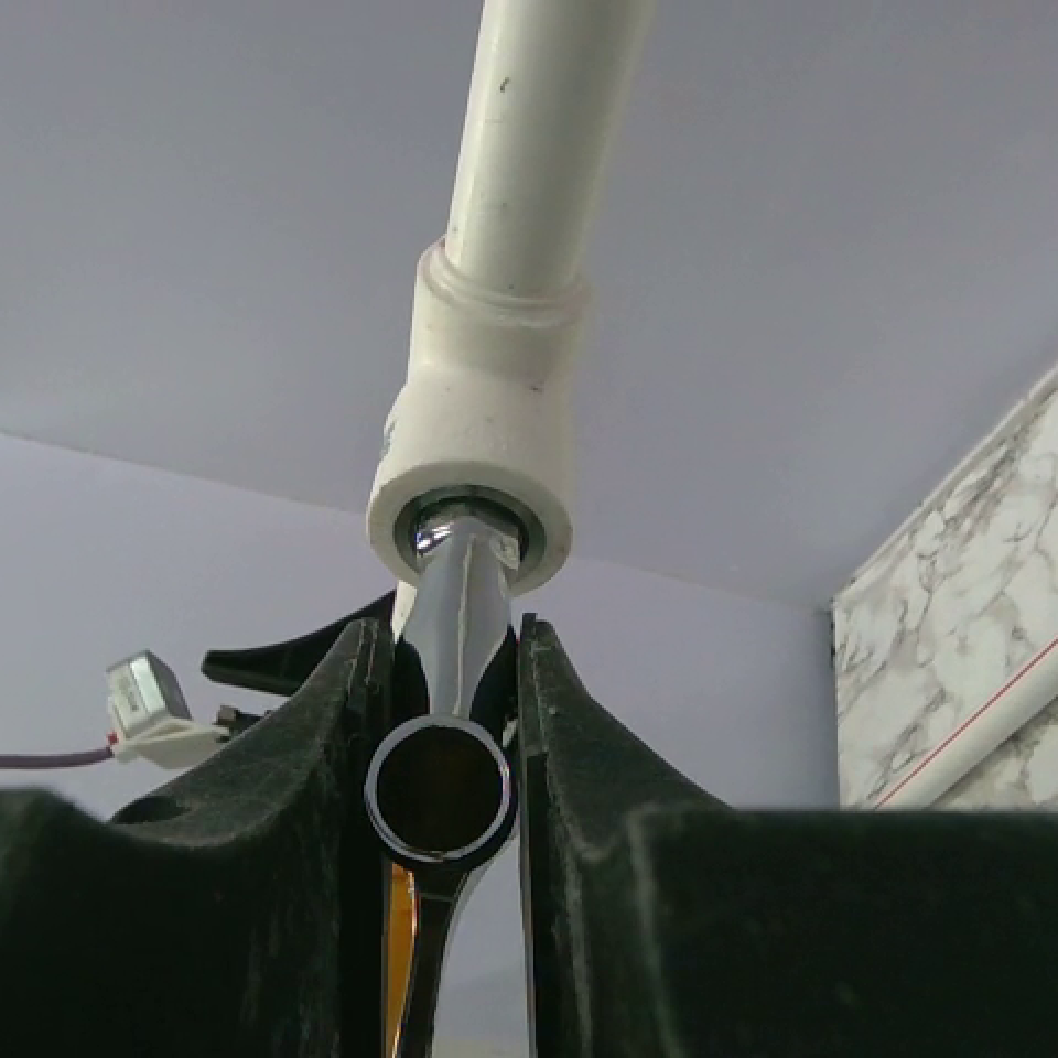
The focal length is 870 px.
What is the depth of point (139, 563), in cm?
83.1
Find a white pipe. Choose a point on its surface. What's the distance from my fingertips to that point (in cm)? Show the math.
Where the fingertips would meet: at (457, 649), depth: about 14.9 cm
White pipe: at (556, 60), depth: about 12.7 cm
Ahead = object depth - fingertip depth = 12.7 - 14.9 = -2.2 cm
Right of the fingertips: about 1.5 cm
Down from the fingertips: about -9.0 cm
Straight-line distance = sqrt(ahead^2 + right^2 + down^2) = sqrt((-2.2)^2 + 1.5^2 + (-9.0)^2) = 9.4 cm
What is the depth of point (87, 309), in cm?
70.2
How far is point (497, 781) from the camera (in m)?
0.107
